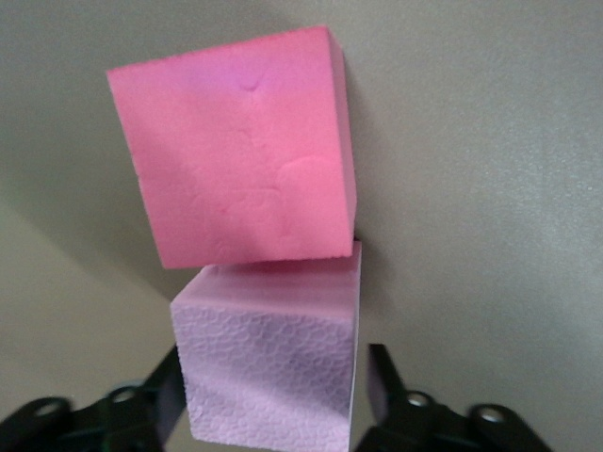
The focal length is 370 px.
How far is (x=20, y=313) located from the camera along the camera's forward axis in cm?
21.1

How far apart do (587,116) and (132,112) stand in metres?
0.153

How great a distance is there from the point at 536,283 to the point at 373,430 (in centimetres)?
11.0

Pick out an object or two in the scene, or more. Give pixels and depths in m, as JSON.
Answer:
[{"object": "deep pink block", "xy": [236, 152], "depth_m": 0.095}, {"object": "pale pink block", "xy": [268, 368], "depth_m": 0.116}]

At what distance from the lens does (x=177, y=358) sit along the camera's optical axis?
0.137 metres

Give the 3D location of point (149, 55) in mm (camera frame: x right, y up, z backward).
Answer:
(-64, 72, -149)

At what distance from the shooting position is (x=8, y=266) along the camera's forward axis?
0.201 meters

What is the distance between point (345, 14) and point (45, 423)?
0.522ft

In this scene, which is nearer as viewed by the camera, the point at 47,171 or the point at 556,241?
the point at 556,241

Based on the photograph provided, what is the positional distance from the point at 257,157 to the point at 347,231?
1.21 inches

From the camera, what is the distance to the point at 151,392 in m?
0.117

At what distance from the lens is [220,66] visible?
8.8 centimetres

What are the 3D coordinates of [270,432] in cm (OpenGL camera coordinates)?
(-1.2, -7.1, -12.7)

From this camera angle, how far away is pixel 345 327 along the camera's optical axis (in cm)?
10.6

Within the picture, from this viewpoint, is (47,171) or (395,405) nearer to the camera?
(395,405)

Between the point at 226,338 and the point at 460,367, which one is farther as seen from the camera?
the point at 460,367

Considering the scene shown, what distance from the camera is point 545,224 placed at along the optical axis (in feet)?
0.483

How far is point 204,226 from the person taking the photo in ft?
0.343
